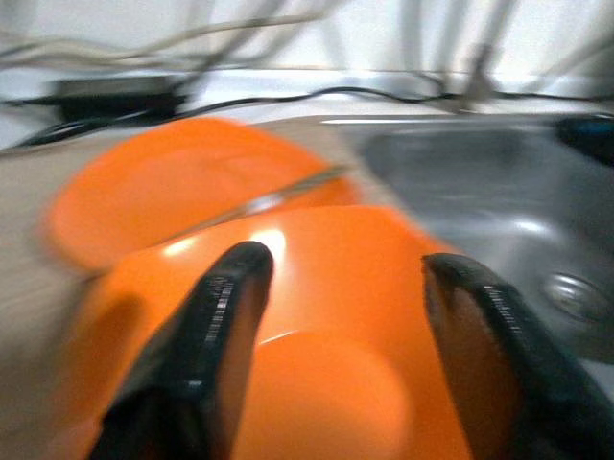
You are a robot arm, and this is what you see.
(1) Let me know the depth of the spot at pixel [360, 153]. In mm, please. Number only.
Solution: 444
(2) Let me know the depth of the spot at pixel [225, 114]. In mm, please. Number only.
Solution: 450
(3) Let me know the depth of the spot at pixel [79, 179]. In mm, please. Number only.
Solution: 306
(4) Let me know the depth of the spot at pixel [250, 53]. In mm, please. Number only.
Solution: 479
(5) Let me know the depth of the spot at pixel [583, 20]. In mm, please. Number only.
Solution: 589
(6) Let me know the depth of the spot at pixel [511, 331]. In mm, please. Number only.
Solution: 65
